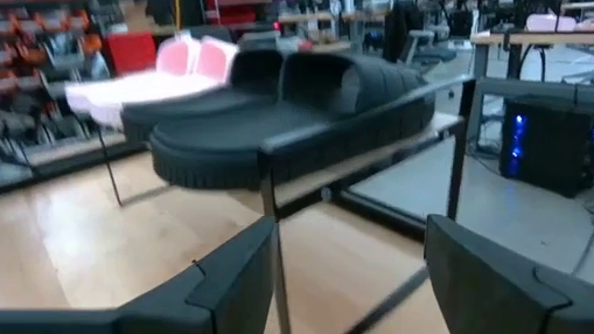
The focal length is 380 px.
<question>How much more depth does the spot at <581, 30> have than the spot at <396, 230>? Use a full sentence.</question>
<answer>Relative to the camera, the spot at <581, 30> is deeper than the spot at <396, 230> by 153cm.</answer>
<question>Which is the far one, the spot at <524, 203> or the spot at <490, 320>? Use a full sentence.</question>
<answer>Comparing the spot at <524, 203> with the spot at <490, 320>, the object at greater depth is the spot at <524, 203>.</answer>
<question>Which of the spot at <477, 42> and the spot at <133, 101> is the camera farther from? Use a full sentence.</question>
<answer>Of the spot at <477, 42> and the spot at <133, 101>, the one sitting further away is the spot at <477, 42>.</answer>
